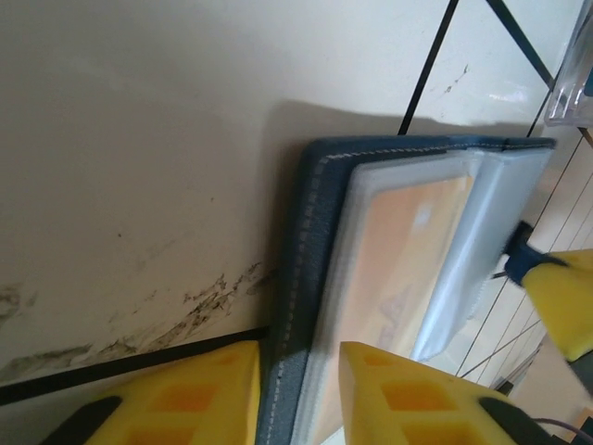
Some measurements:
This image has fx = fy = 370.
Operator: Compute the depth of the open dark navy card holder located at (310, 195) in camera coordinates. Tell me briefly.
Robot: Around 0.074 m.
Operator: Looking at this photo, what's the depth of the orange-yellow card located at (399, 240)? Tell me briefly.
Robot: Approximately 0.098 m.
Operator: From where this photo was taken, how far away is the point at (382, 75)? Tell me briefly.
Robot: 0.083 m from the camera.
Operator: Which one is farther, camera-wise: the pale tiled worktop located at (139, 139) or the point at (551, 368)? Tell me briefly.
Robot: I'd go with the point at (551, 368).
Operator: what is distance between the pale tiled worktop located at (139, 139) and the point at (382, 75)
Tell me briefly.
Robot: Approximately 0.056 m.
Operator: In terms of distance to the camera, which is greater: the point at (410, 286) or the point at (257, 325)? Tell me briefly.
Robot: Farther: the point at (410, 286)
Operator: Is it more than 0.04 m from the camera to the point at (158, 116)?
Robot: Yes.
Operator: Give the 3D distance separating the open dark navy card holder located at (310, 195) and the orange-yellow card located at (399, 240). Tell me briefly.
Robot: Just about 0.036 m.
